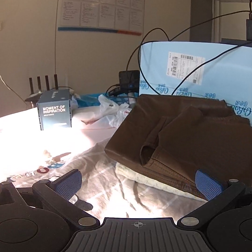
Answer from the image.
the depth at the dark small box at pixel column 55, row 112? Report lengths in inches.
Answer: 20.8
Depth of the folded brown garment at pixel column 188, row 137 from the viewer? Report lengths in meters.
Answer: 0.289
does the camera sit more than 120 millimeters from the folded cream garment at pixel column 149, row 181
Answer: yes
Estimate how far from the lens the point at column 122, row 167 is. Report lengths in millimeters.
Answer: 309
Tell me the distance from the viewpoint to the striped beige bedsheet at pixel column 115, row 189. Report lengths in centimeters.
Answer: 28.8
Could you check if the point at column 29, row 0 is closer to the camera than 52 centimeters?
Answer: no
